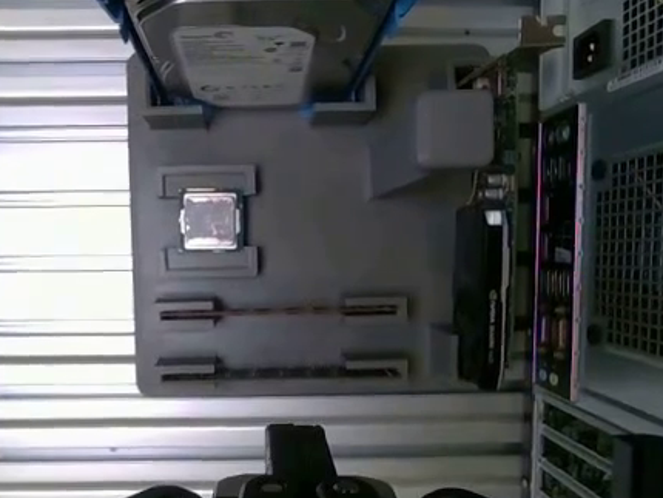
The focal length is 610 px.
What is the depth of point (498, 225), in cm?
29.2
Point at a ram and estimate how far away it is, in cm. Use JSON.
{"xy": [282, 312], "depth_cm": 36.2}
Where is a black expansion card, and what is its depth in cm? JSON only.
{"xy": [481, 289], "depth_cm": 30.0}
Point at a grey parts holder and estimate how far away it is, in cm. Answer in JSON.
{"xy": [290, 232], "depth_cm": 36.2}
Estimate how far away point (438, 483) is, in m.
0.377
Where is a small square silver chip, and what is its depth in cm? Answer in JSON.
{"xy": [208, 221], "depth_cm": 35.0}
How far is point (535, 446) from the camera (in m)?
0.363
